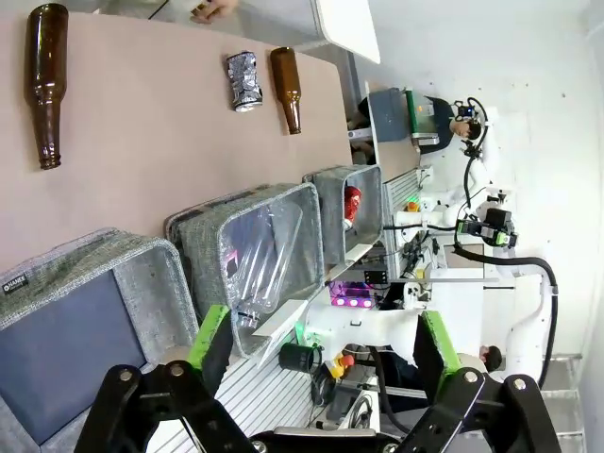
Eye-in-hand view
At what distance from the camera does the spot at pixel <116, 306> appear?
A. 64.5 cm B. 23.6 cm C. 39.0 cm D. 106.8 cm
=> C
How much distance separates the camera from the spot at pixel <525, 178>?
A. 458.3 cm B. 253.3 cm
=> B
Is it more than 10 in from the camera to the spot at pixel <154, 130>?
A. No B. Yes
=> B
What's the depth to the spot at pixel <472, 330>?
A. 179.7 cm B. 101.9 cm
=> A
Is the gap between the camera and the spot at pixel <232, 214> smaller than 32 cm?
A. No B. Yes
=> A
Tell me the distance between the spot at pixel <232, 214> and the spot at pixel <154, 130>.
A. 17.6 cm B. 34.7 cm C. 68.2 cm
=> A
